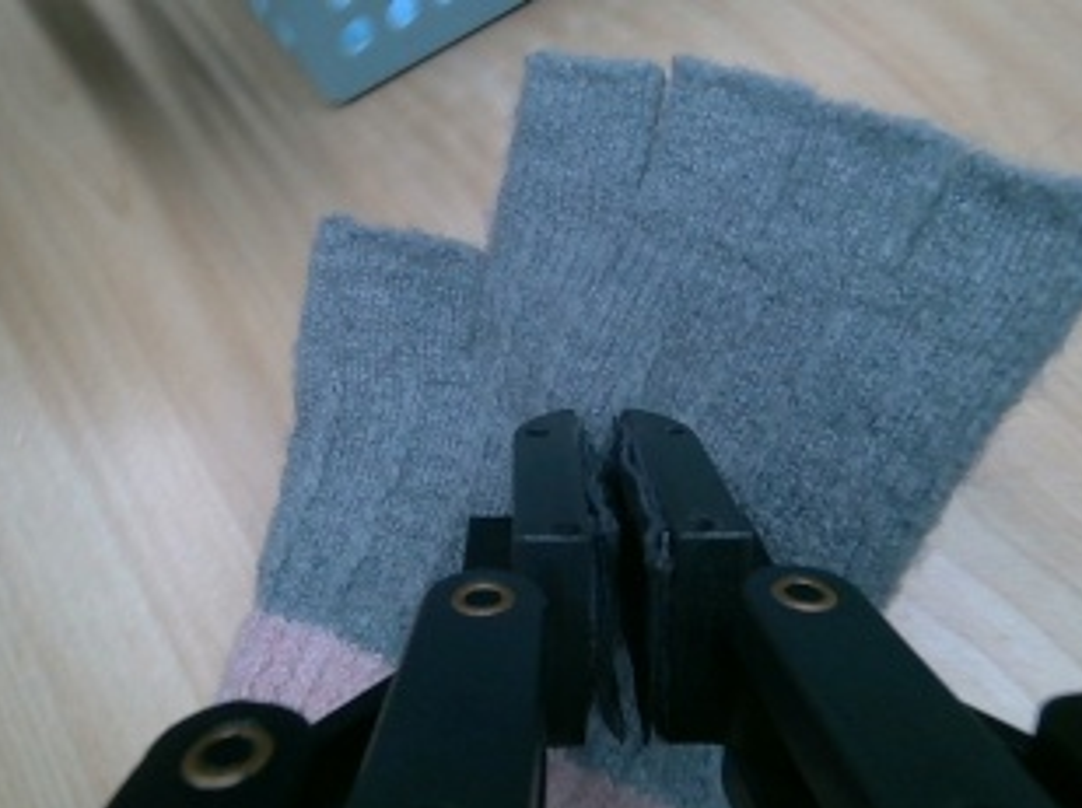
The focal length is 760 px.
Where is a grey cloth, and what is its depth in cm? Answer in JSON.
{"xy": [789, 274], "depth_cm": 10.2}
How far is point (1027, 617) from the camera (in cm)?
17.3
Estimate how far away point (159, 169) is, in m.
0.221
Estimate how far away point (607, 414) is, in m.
0.102
